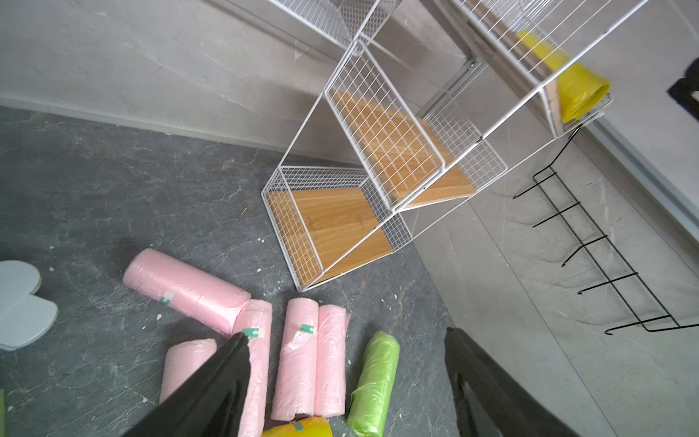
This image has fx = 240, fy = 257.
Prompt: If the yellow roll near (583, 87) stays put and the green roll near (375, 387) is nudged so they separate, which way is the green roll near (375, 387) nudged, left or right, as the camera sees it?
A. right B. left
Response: B.

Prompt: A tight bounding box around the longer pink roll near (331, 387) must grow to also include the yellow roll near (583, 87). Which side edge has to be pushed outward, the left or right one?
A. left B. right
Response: B.

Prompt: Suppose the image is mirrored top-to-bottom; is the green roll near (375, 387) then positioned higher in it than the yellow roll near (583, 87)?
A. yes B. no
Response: A.

